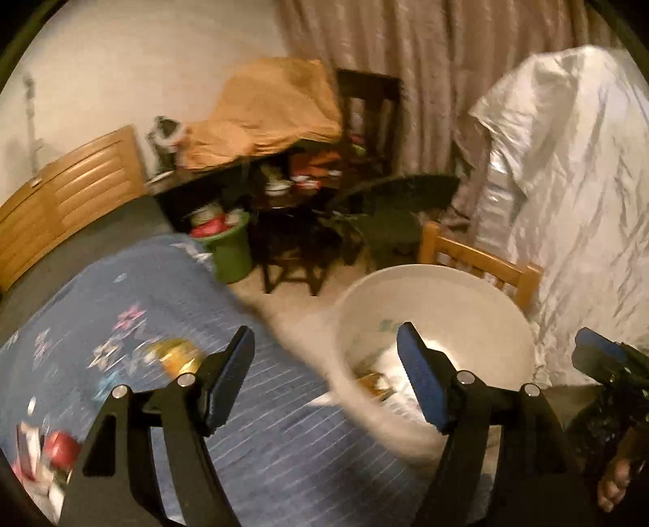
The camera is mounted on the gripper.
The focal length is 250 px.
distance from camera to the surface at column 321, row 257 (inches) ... 55.7
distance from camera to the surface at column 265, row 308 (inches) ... 44.0
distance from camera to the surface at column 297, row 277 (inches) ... 50.9
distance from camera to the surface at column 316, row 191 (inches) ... 40.2
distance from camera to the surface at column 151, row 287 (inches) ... 16.5
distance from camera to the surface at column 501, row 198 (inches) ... 24.7
